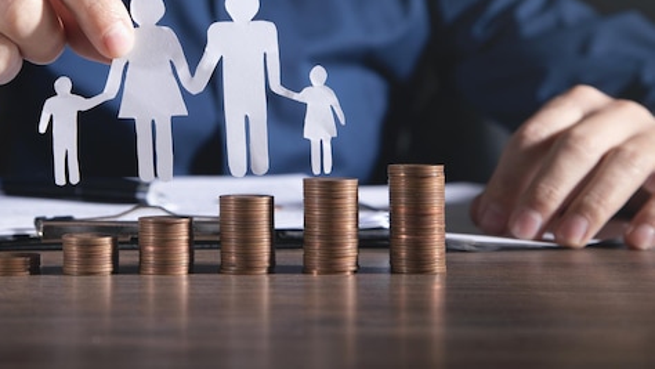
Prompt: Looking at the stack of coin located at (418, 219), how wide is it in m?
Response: 0.017 m

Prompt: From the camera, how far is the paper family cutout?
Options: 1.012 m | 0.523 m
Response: 0.523 m

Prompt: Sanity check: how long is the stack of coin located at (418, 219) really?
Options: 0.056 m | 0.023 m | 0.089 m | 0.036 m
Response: 0.036 m

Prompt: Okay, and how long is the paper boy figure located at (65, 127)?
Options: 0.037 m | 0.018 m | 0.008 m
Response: 0.037 m

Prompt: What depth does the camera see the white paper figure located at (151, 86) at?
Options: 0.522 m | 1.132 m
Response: 0.522 m

